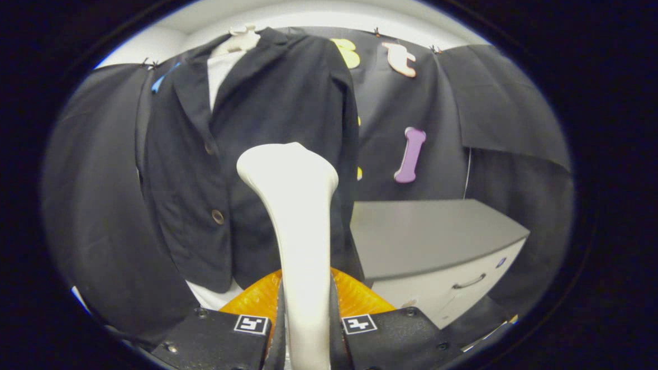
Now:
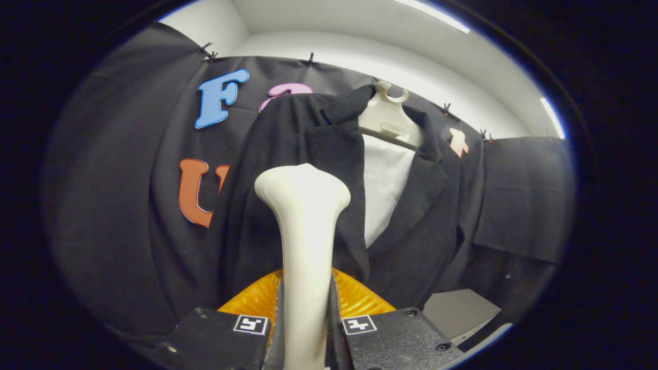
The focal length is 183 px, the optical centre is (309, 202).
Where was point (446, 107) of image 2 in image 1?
[375, 31]
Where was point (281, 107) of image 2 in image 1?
[163, 79]
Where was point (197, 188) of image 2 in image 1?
hidden
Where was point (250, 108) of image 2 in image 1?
hidden
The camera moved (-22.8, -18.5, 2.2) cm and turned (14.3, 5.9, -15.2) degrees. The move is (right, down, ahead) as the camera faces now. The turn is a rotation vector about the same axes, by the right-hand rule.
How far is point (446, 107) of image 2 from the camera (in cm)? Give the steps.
In image 1: (375, 31)
Lens distortion: too large to triangulate
Estimated depth ≈ 67.5 cm
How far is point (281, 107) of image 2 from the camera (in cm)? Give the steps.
In image 1: (163, 79)
Lens distortion: too large to triangulate
Estimated depth ≈ 23.6 cm
